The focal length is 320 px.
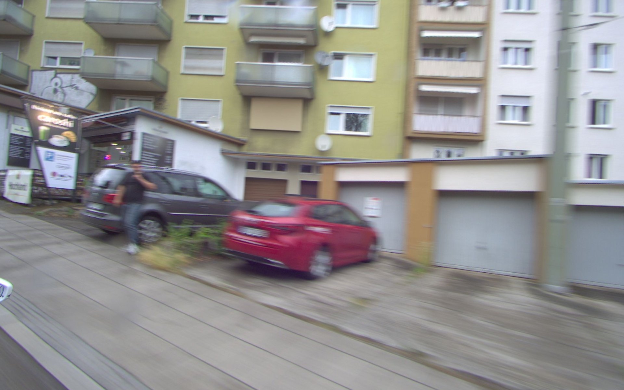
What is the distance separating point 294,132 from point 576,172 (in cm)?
1432

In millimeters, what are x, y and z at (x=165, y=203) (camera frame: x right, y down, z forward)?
(-3278, -13, 7126)

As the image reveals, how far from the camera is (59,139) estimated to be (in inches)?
388

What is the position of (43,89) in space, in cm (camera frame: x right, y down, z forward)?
(-1501, -609, 1785)

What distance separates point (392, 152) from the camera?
1658 cm

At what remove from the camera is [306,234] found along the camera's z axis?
17.7 feet

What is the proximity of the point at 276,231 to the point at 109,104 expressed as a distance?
56.8 feet

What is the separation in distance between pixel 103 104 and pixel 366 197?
15891mm

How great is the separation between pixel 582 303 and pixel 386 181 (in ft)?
18.2

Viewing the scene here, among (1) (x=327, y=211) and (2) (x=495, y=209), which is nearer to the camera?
(1) (x=327, y=211)

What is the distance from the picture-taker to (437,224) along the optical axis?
9294mm

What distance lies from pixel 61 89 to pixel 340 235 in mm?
19252

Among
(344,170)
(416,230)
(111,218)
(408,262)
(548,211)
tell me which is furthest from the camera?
(344,170)

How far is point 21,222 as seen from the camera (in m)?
7.60

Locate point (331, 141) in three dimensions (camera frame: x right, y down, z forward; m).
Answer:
(0.92, -3.11, 16.58)

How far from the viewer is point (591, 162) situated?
53.5 ft

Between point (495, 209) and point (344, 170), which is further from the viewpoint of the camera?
point (344, 170)

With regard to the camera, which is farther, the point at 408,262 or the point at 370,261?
the point at 408,262

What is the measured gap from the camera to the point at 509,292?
637 centimetres

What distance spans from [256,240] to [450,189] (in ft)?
20.7

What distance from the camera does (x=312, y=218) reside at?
5562 mm

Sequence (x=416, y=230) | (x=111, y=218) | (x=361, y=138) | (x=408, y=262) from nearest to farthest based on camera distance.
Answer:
(x=111, y=218) < (x=408, y=262) < (x=416, y=230) < (x=361, y=138)

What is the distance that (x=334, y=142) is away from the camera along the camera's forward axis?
16.8 metres
